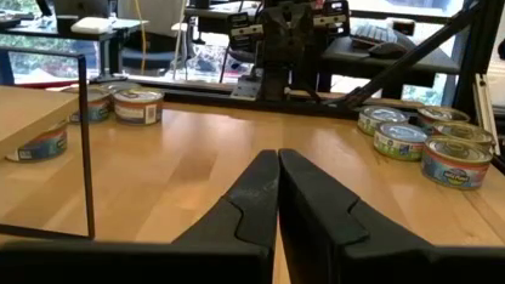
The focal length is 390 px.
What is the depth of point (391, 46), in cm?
101.5
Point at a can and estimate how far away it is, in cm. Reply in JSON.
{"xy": [454, 160], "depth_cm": 49.6}
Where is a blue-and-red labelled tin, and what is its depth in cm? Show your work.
Pixel: (136, 101)
Edges: (114, 106), (162, 106)
Size in the image = 162 - 114 = 48 px
Real size ≈ 7.7 cm
Distance from the camera = focal length * real size / size in the image = 390 * 7.7 / 48 = 62.6 cm
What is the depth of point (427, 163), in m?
0.532
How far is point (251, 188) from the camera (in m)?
0.078
